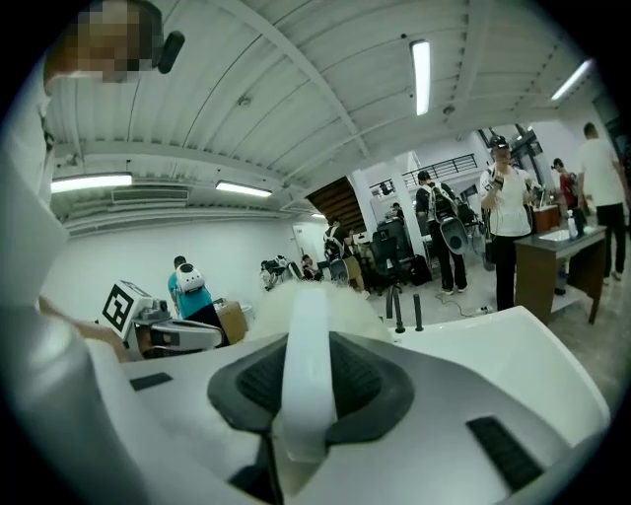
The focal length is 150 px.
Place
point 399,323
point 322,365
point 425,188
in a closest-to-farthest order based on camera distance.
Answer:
1. point 322,365
2. point 399,323
3. point 425,188

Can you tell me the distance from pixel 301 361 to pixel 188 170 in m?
3.18

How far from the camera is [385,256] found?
7.800 ft

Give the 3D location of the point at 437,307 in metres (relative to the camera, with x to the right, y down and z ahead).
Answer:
(1.501, 0.610, 1.503)

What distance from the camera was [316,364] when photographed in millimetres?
72

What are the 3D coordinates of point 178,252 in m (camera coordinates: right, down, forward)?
(-2.807, -0.105, 2.416)

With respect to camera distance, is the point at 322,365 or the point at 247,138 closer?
the point at 322,365

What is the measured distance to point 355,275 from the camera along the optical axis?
2.53 metres

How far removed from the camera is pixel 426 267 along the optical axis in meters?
2.36

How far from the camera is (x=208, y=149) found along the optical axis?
1759mm

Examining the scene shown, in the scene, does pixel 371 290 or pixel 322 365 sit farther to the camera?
pixel 371 290

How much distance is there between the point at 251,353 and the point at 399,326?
2.658ft

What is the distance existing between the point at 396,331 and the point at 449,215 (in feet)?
5.62

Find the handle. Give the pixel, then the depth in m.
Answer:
[305,361], 0.074 m

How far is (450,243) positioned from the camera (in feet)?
4.77

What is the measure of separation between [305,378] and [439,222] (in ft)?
7.13

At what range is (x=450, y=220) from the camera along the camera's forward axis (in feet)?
4.61

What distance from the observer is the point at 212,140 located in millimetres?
1632
